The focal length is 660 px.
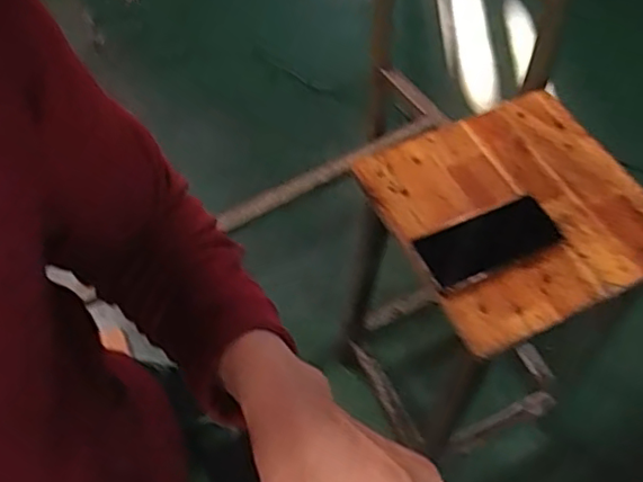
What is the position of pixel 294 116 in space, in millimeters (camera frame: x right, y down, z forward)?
(-76, -349, 1844)

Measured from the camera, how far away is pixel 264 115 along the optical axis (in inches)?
73.90

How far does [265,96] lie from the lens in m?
1.897

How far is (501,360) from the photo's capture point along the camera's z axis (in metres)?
1.394

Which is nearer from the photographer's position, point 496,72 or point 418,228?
point 418,228

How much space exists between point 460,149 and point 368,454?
623 mm

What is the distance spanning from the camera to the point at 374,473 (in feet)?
0.827

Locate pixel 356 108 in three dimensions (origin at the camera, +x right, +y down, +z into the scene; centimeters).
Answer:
(9.3, -35.3, 174.9)

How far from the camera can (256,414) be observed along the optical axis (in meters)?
0.295

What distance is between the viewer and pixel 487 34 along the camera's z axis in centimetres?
199.4

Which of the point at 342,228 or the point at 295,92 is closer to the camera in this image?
the point at 342,228

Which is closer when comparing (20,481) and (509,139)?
(20,481)

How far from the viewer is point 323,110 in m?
1.799

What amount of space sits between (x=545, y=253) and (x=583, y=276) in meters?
0.050

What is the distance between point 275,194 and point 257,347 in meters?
0.868

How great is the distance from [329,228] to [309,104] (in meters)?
0.524

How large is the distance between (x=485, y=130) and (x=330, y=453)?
666 mm

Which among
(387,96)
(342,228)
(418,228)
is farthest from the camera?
(387,96)

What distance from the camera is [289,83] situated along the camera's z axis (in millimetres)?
1868

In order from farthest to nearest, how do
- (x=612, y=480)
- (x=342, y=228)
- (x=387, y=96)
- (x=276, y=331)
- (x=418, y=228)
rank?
(x=387, y=96) → (x=342, y=228) → (x=612, y=480) → (x=418, y=228) → (x=276, y=331)

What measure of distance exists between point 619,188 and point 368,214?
662mm

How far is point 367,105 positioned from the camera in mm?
1735

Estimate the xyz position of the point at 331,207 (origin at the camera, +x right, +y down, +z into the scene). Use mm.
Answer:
(22, -72, 1427)
